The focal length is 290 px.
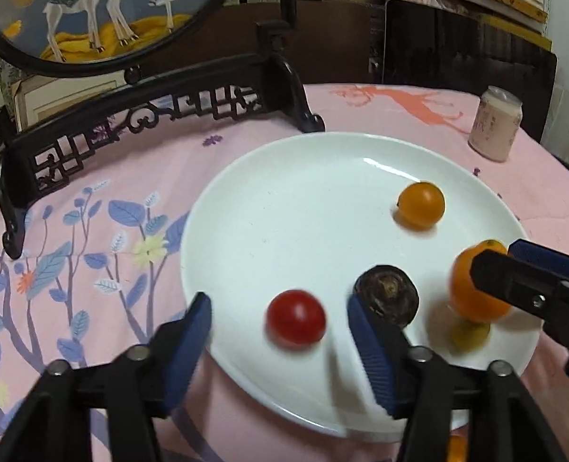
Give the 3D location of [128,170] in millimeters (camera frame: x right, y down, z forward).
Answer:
(-174, -67, 289)

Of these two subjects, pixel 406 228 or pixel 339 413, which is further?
pixel 406 228

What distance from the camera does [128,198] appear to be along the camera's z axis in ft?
0.830

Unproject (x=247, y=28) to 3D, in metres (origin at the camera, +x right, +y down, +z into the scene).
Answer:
(-0.124, -0.693, 0.814)

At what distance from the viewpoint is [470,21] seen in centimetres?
73.9

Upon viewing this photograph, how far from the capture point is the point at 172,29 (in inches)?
9.25

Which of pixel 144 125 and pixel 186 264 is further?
pixel 144 125

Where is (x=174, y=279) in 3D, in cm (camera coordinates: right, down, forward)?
(-7.6, 3.4, 18.9)

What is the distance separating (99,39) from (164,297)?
10.03 inches

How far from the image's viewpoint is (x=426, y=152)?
9.90 inches

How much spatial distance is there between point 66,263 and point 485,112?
0.493 m

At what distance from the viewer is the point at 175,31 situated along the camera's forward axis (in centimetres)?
23.9

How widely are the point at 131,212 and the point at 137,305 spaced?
0.100 meters

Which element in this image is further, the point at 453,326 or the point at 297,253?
the point at 297,253

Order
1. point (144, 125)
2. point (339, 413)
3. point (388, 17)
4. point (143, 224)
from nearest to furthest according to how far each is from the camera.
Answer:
point (339, 413), point (143, 224), point (144, 125), point (388, 17)

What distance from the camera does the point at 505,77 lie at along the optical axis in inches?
46.91

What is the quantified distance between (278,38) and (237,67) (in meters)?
0.065

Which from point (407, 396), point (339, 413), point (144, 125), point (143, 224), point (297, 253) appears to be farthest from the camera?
point (144, 125)

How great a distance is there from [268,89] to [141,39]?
0.173 m

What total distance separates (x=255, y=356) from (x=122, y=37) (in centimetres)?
30.6

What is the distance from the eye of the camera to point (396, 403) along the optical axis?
0.063 m

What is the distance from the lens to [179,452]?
113mm

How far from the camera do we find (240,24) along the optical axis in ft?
2.637
